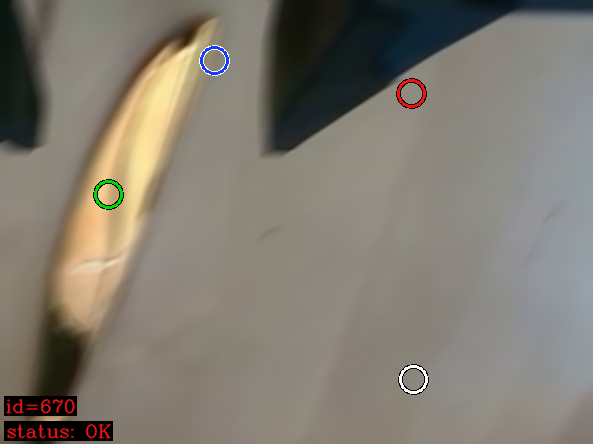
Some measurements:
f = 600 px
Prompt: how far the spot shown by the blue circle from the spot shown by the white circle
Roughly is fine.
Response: 0.15 meters.

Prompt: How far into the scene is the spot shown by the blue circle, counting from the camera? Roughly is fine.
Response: 0.14 meters.

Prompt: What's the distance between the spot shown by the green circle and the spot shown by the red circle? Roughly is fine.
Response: 0.08 meters.

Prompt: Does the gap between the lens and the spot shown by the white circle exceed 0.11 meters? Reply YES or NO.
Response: YES.

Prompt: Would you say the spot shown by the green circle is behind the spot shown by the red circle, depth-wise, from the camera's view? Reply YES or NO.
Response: NO.

